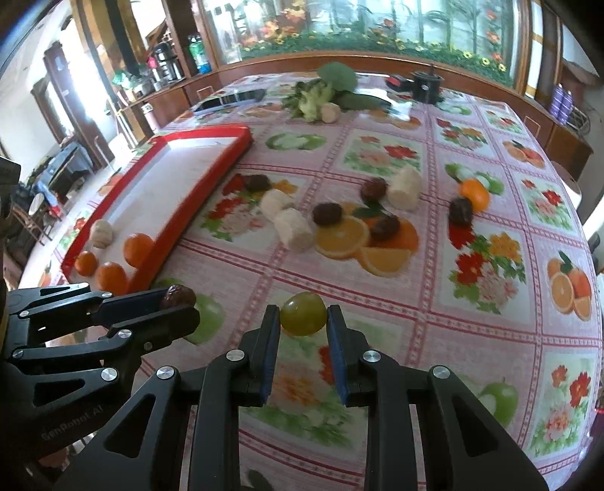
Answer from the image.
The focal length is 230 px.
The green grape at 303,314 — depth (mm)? 111 mm
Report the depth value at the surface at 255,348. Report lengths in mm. 83 mm
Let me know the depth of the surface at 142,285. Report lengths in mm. 174 mm
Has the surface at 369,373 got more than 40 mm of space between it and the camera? Yep
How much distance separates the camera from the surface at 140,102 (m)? 1.166 m
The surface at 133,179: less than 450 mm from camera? Yep
